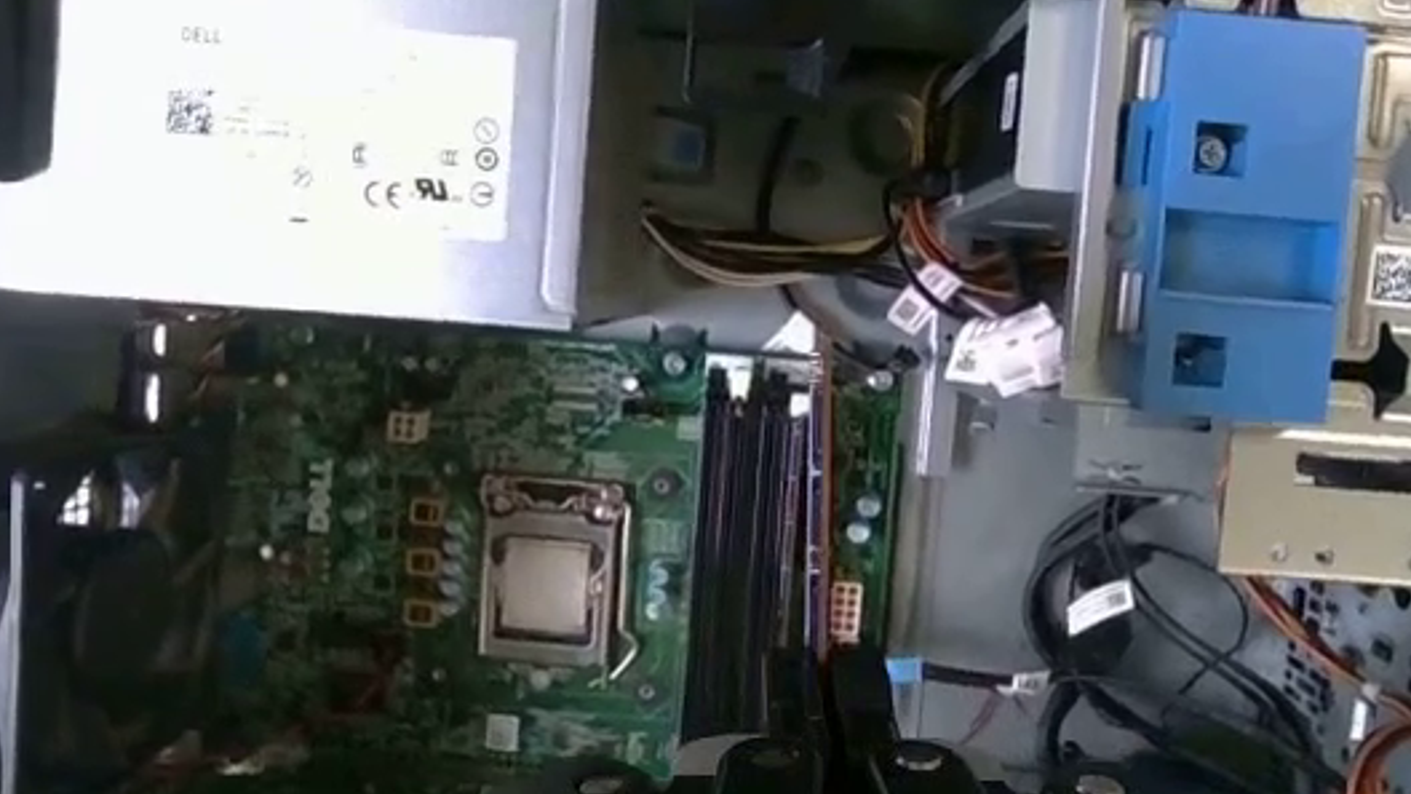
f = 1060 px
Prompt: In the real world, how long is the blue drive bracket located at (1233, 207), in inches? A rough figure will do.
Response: Measured along its longest side, the blue drive bracket located at (1233, 207) is about 3 inches.

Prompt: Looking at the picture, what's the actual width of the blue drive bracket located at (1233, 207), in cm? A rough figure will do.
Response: The width across the blue drive bracket located at (1233, 207) works out to 4 centimeters.

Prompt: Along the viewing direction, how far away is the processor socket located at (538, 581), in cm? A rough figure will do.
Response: Relative to the camera, the processor socket located at (538, 581) sits at a depth of 37 centimeters.

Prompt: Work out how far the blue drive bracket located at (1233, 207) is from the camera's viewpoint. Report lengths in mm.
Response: The distance from the camera to the blue drive bracket located at (1233, 207) is 213 millimeters.

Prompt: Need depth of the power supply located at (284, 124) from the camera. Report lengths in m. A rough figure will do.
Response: Relative to the camera, the power supply located at (284, 124) sits at a depth of 0.23 meters.

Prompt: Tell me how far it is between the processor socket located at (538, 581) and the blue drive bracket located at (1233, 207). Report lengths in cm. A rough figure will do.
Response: The distance separating the processor socket located at (538, 581) and the blue drive bracket located at (1233, 207) is roughly 26 centimeters.

